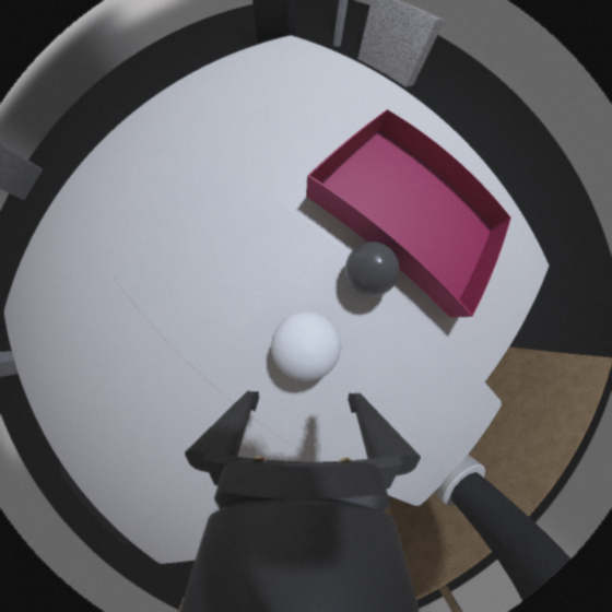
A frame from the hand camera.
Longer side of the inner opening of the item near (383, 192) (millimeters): 237
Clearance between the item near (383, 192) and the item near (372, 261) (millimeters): 7
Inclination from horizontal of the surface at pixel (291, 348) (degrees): 25
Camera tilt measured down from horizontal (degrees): 87
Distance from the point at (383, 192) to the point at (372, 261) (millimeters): 131
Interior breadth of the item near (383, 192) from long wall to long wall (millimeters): 180
